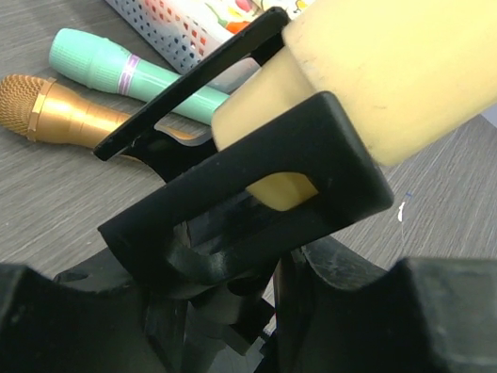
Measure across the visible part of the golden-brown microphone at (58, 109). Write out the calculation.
Physical size ≈ 4.3 cm
Edge pixels: (44, 141), (69, 88)
Apparent size = √((69 − 44)² + (141 − 88)²) = 59 px
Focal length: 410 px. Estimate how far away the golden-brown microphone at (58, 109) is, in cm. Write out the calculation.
Distance = focal length × physical size ÷ apparent size = 410 × 4.3 ÷ 59 = 29.9 cm
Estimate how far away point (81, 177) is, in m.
0.309
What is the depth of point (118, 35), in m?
0.417
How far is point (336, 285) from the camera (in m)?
0.062
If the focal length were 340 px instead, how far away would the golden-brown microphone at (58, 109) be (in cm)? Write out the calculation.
Distance = focal length × physical size ÷ apparent size = 340 × 4.3 ÷ 59 = 24.8 cm
